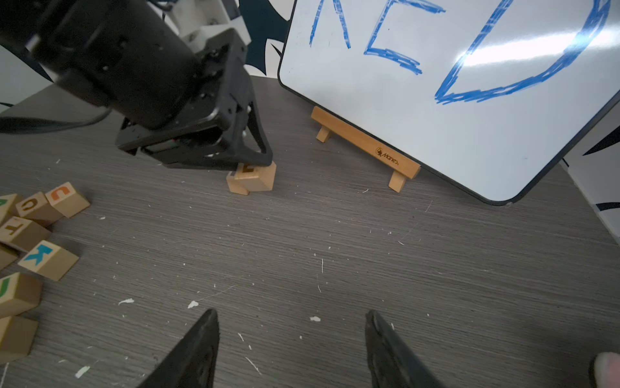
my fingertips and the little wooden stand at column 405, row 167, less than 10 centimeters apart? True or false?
False.

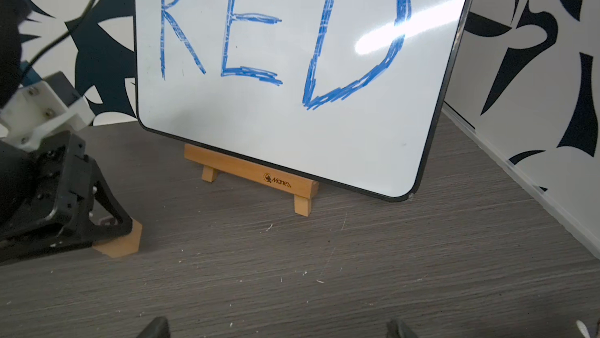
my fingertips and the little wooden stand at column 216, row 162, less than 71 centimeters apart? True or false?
True.

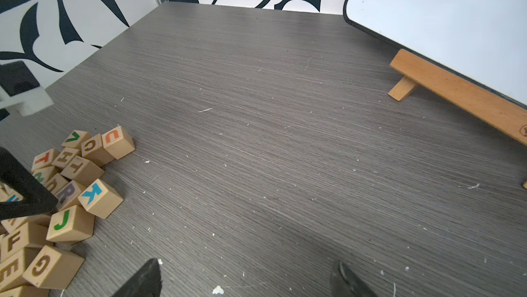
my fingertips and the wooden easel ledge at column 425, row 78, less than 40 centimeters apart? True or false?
True.

